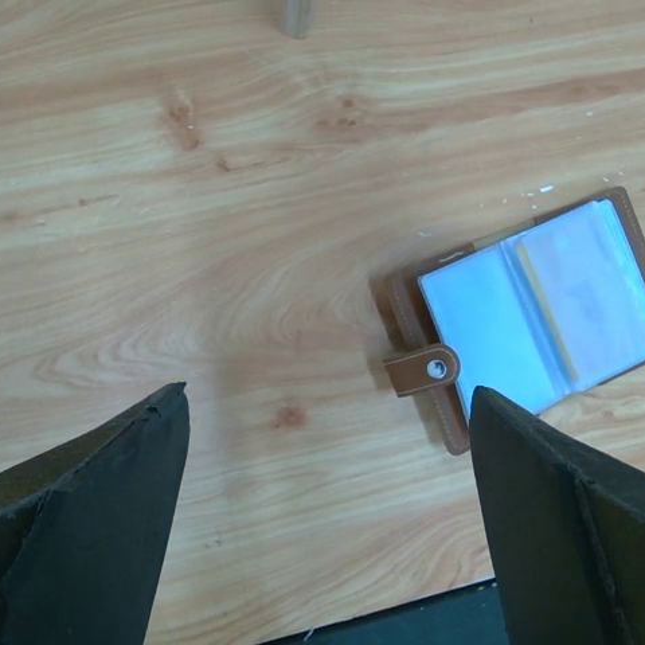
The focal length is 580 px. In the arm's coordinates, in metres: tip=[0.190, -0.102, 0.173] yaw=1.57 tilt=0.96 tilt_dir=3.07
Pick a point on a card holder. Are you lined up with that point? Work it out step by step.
Card holder: at (531, 262)
Where the gripper would land if it went straight down: (296, 379)
Gap right in the picture ≈ 0.128 m
Gap up in the picture ≈ 0.065 m
Picture right, in the arm's axes = (cos(yaw), sin(yaw)) = (cos(1.57), sin(1.57)) = (0.001, 1.000)
Picture up, in the arm's axes = (-sin(yaw), cos(yaw)) = (-1.000, 0.001)
Move = gap right × picture right + gap up × picture up = 0.128 × (0.001, 1.000) + 0.065 × (-1.000, 0.001) = (-0.065, 0.128) m
Target = tip + move = (0.190, -0.102) + (-0.065, 0.128) = (0.125, 0.026) m
Distance to move = √((-0.065)² + 0.128²) = 0.144 m
Lined up (within 0.02 m)? 0.144 ≥ 0.02, so no
